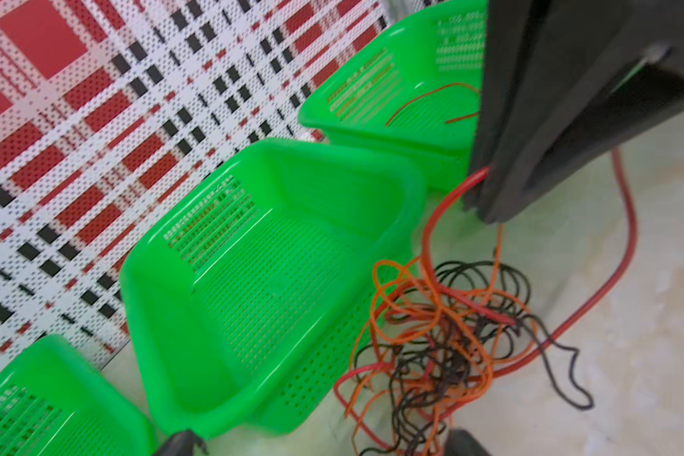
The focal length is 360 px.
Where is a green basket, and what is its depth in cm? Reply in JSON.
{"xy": [248, 274], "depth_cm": 48.8}
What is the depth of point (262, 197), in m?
0.563
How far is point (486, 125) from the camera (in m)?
0.118
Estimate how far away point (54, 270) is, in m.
0.527
